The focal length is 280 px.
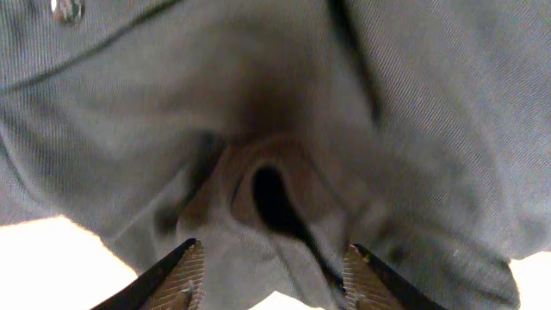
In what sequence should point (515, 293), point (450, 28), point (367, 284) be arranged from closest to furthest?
point (367, 284), point (450, 28), point (515, 293)

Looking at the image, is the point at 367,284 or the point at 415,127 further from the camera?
the point at 415,127

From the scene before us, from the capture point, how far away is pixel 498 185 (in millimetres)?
109

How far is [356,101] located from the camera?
10.8cm

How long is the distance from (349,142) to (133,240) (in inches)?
4.15

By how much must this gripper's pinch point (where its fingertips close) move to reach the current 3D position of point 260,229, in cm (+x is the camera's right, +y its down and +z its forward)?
(-0.6, -0.5, 1.5)

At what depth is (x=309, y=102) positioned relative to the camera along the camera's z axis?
10.9 centimetres

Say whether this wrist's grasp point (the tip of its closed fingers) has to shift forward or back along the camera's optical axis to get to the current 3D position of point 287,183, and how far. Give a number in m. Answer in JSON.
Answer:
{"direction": "forward", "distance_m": 0.020}

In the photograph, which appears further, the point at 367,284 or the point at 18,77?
the point at 18,77

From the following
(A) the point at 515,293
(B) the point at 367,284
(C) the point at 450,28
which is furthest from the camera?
(A) the point at 515,293

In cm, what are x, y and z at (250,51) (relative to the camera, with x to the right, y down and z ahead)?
(-1.0, -3.9, 10.4)

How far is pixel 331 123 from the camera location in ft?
0.367

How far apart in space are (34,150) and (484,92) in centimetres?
17.0

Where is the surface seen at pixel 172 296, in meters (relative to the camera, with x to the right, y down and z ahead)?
(-0.027, 0.036, 0.071)

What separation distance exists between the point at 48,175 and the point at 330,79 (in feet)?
0.372

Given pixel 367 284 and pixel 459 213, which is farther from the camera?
pixel 459 213

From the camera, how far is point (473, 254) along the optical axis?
0.380ft

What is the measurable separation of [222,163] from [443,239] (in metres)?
0.098

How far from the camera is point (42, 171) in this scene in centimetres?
10.5

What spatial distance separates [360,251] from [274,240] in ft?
0.126

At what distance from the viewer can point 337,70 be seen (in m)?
0.104

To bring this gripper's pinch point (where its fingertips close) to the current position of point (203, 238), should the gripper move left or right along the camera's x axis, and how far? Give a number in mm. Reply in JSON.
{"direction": "left", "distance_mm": 29}

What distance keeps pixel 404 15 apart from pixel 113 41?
0.103 meters

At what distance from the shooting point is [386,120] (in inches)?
4.23

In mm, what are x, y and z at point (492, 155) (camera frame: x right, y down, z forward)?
(84, 0, 108)

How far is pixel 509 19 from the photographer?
0.310 feet

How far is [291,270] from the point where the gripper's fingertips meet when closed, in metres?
0.026
